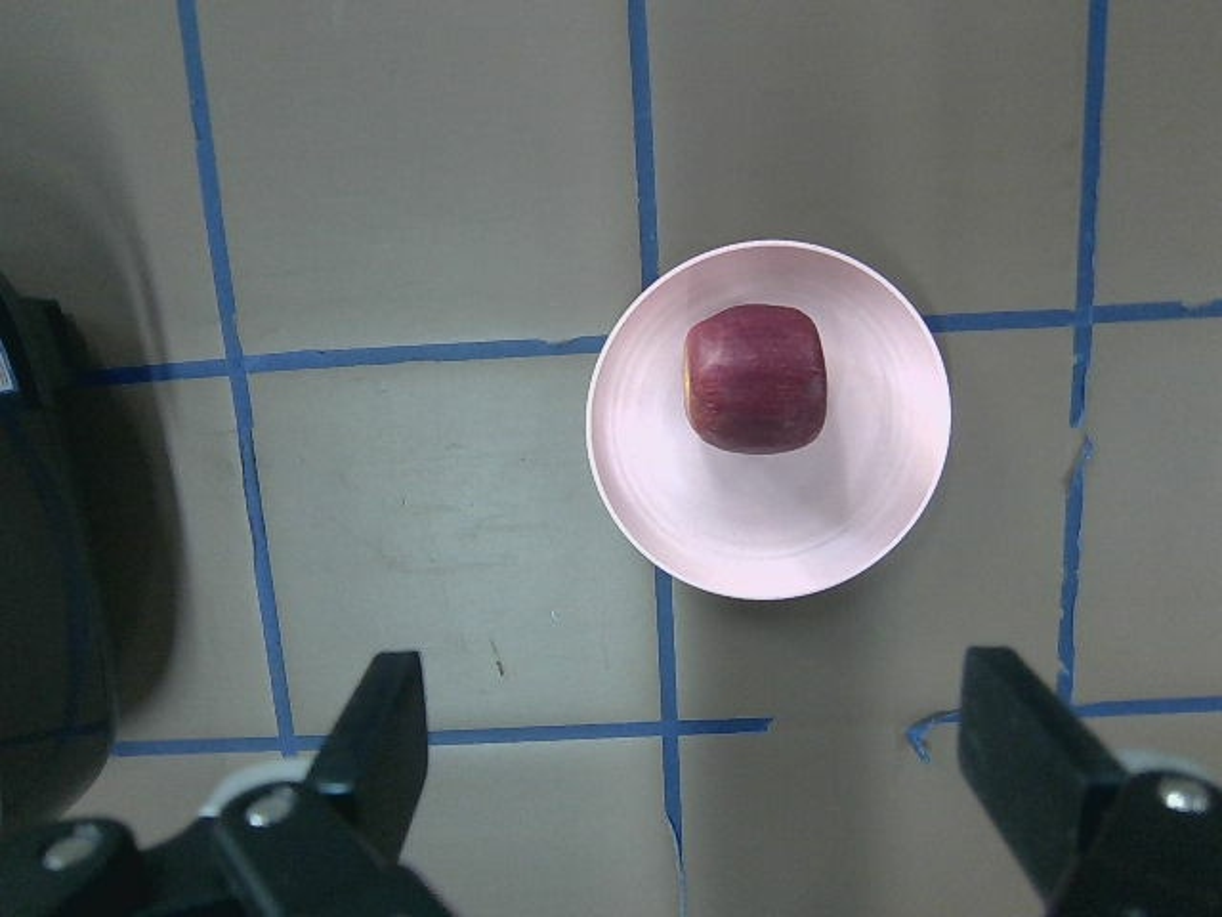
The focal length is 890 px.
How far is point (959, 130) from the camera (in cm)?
48.1
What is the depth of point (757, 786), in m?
0.558
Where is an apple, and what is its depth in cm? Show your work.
Pixel: (753, 358)
Edge pixels: (755, 304), (755, 453)
Size in pixels = 453 - 304 = 149 px
Real size: about 7.4 cm
Depth = focal length * real size / size in pixels = 890 * 7.4 / 149 = 44.2 cm
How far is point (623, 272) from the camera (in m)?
0.499
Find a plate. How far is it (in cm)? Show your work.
Pixel: (749, 526)
Edge pixels: (587, 420), (949, 420)
Size in pixels = 949 - 587 = 362 px
Real size: about 19.7 cm
Depth = focal length * real size / size in pixels = 890 * 19.7 / 362 = 48.4 cm
